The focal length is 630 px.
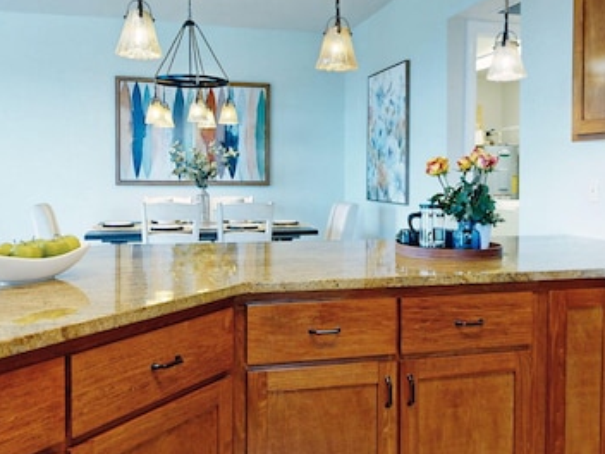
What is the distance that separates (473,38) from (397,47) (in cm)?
89

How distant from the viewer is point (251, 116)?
5962mm

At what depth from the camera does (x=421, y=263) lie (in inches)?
82.7

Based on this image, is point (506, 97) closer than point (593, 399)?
No

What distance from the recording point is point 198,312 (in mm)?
1646

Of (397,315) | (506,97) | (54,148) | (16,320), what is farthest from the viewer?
(506,97)

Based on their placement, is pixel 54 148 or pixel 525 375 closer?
pixel 525 375

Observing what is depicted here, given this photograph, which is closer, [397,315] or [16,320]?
[16,320]

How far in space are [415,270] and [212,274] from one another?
624 mm

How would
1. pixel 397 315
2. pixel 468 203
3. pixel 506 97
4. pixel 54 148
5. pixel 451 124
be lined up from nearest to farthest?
pixel 397 315 < pixel 468 203 < pixel 451 124 < pixel 54 148 < pixel 506 97

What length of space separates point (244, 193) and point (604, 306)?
4.32 metres

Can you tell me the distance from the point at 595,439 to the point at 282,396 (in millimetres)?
1072

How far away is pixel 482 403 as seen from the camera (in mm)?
1961

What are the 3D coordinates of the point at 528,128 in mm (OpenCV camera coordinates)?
(1159, -509, 3172)

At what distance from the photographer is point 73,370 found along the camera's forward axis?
1315 millimetres

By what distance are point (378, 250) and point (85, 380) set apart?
4.43ft

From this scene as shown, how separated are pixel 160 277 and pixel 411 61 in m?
3.27

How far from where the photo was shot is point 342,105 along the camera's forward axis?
6186 mm

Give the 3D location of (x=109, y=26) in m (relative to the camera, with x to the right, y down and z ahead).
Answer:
(-1.74, -1.81, 5.60)

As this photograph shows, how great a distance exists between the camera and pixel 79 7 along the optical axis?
17.1 feet

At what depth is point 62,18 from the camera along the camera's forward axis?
5.49 m

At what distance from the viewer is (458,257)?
7.21 ft

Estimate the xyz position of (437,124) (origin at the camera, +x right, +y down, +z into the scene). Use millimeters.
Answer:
(905, -689, 4153)
